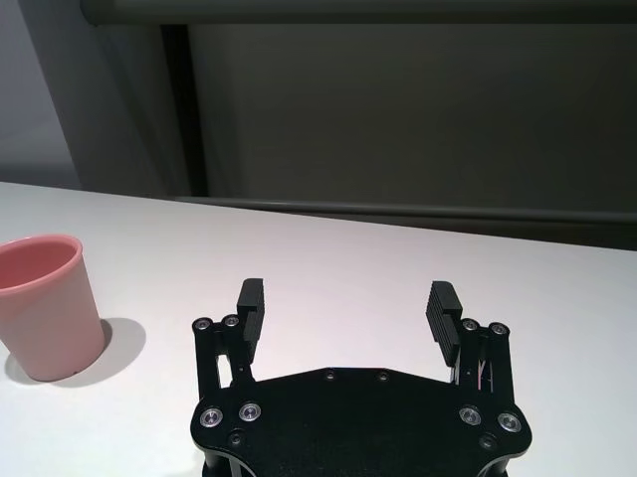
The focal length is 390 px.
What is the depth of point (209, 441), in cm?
9.7
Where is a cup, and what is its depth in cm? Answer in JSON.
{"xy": [45, 305], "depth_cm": 22.6}
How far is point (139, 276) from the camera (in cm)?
36.3
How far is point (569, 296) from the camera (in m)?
0.339
